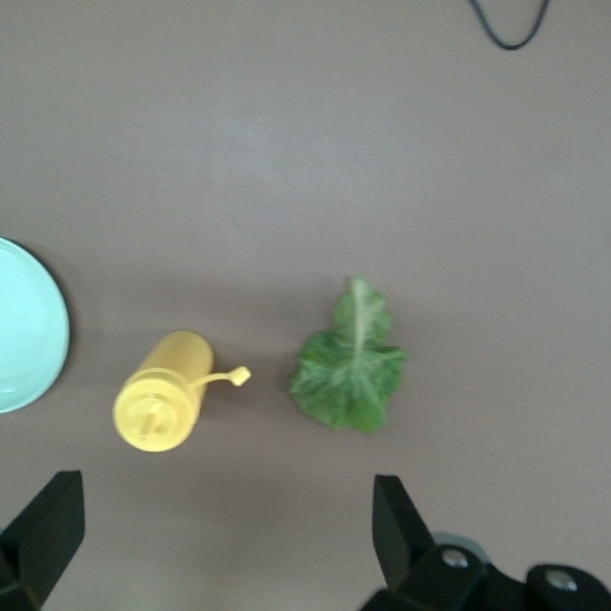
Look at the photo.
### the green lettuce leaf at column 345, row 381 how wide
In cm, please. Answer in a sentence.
The real-world width of the green lettuce leaf at column 345, row 381 is close to 11.0 cm.

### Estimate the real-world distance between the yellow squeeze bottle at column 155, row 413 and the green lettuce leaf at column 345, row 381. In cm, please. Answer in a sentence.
The 3D distance between the yellow squeeze bottle at column 155, row 413 and the green lettuce leaf at column 345, row 381 comes to 22.9 cm.

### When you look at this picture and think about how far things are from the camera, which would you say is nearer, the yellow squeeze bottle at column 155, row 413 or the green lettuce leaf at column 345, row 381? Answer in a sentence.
Of the yellow squeeze bottle at column 155, row 413 and the green lettuce leaf at column 345, row 381, the one in front from the camera's view is the yellow squeeze bottle.

